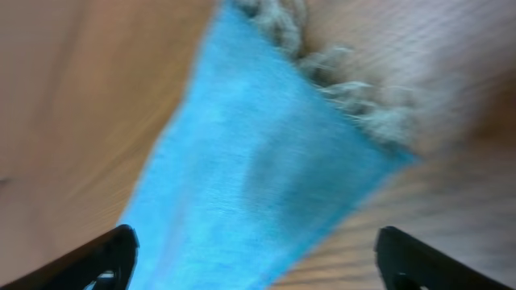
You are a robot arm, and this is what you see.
Q1. Suppose you drive the end effector forward by 40 millimetres. Would you still come up short of the cloth at (264,168)? Write 1 for yes and 0 for no.
A1. 1

Q2. Measure the sideways offset of the cloth at (264,168) from the jaws. Give it in millimetres.
A2. 5 millimetres to the right.

